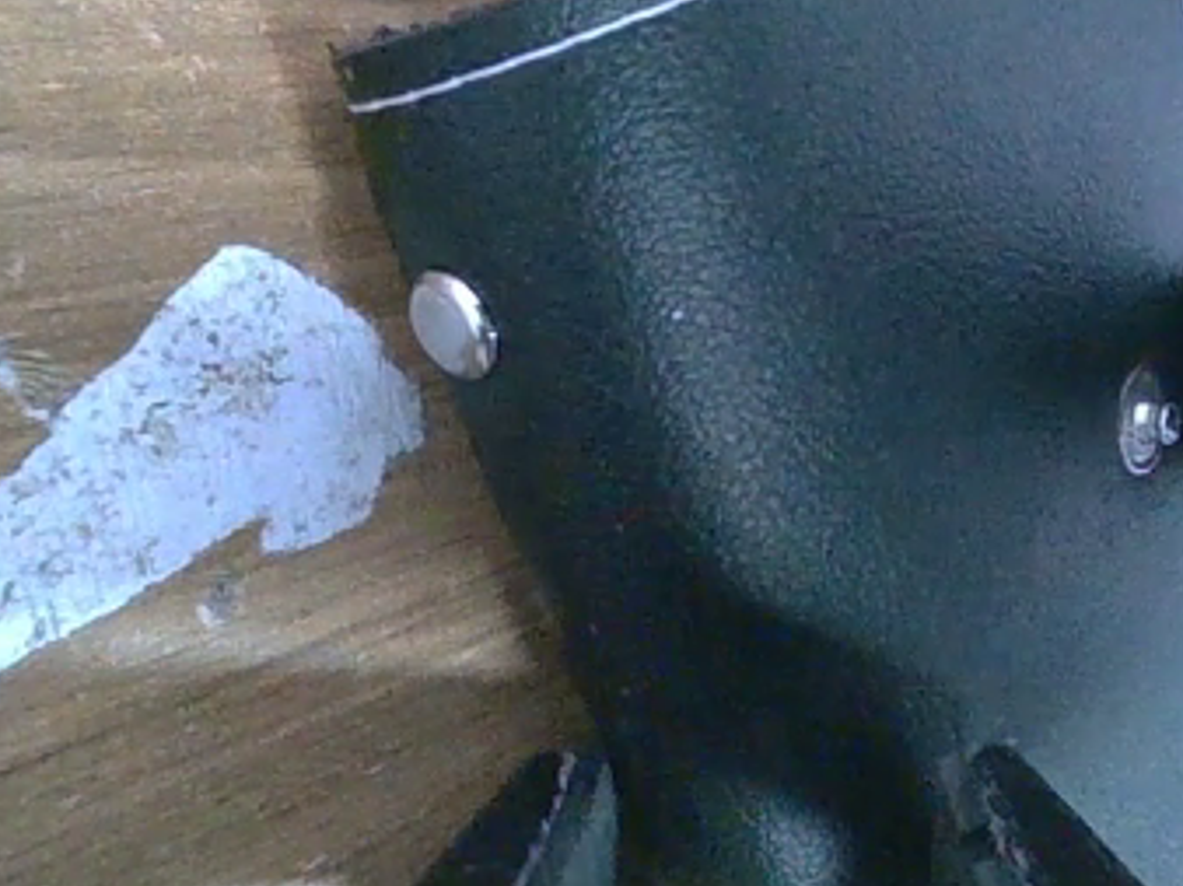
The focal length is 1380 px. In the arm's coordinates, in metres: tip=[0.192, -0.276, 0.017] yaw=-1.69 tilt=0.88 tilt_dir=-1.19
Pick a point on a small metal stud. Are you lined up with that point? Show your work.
Small metal stud: pixel (449, 316)
Going straight down, the gripper lands at: (768, 839)
Offset right in the image ≈ -0.024 m
Offset up in the image ≈ 0.037 m
Image right, in the arm's axes = (cos(yaw), sin(yaw)) = (cos(-1.69), sin(-1.69)) = (-0.119, -0.993)
Image up, in the arm's axes = (-sin(yaw), cos(yaw)) = (0.993, -0.119)
Move = offset right · image right + offset up · image up = -0.024 · (-0.119, -0.993) + 0.037 · (0.993, -0.119) = (0.040, 0.019) m
Target = tip + move = (0.192, -0.276) + (0.040, 0.019) = (0.232, -0.257) m
Distance to move = √(0.040² + 0.019²) = 0.044 m
Lined up (within 0.02 m)? 0.044 ≥ 0.02, so no
